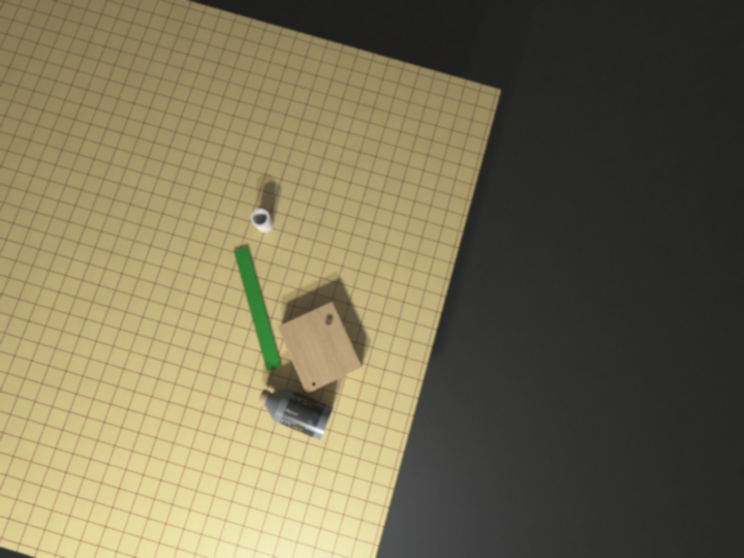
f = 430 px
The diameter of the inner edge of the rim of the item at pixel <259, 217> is 0.028 m.
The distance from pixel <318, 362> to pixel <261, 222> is 0.310 m.
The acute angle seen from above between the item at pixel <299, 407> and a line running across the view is 22°.
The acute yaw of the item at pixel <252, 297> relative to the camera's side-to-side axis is 73°.
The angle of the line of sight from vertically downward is 8°.
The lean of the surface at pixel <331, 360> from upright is 90°.
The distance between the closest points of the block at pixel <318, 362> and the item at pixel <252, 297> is 0.020 m.
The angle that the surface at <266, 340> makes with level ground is 1°.
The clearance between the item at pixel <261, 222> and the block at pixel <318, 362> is 0.190 m.
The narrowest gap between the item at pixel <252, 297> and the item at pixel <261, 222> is 0.042 m.
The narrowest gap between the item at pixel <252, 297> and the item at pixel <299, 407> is 0.037 m.
